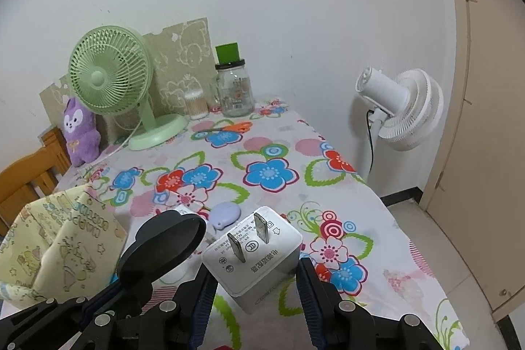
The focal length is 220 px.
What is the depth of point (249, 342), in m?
0.166
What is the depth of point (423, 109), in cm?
43.1
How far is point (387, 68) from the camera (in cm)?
59.9
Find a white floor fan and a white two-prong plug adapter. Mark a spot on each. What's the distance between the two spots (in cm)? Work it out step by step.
White floor fan: pixel (401, 107), depth ≈ 51.1 cm
White two-prong plug adapter: pixel (255, 260), depth ≈ 8.7 cm
Difference across the image ≈ 52.8 cm
Depth difference = 51.1 − 8.7 = 42.4 cm
Distance = √(difference across the image² + depth difference²) = √(52.8² + 42.4²) = 67.7 cm
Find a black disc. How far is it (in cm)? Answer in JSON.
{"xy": [164, 249], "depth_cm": 13.1}
